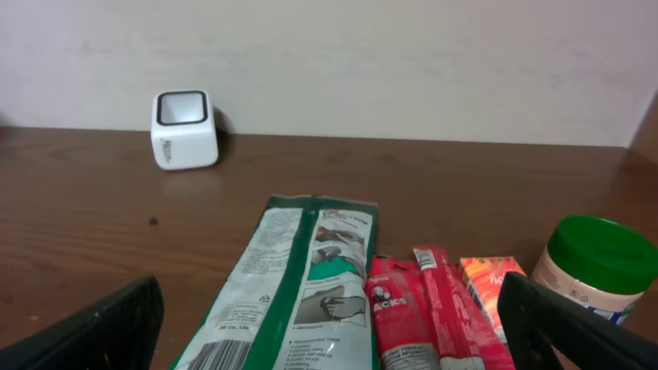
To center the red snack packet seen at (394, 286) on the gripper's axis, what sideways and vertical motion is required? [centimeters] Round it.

Shift 6 cm to the right and 12 cm down.

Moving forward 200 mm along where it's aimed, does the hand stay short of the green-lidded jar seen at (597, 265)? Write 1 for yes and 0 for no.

0

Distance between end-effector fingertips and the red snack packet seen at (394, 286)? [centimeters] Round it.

My estimate: 20 cm.

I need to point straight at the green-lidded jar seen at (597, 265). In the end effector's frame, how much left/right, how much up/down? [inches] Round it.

The sideways and vertical offset from the gripper's axis to the green-lidded jar seen at (597, 265) is 8 in to the right and 3 in down.

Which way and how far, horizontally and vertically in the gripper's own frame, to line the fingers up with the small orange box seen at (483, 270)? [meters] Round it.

In the tool frame, pointing the fingers straight at the small orange box seen at (483, 270) calls for a shift of 0.14 m to the right and 0.12 m down.

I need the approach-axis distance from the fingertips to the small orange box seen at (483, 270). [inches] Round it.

About 7 in.

